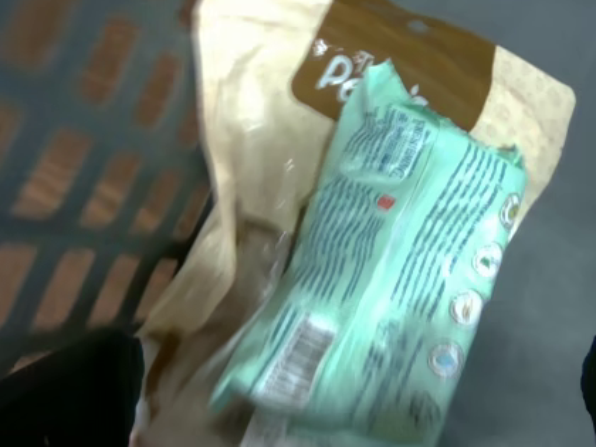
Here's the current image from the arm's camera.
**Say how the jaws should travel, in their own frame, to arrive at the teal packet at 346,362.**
Left 0.2 cm, down 4.1 cm, forward 3.7 cm

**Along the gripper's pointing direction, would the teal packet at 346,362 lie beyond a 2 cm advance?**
Yes

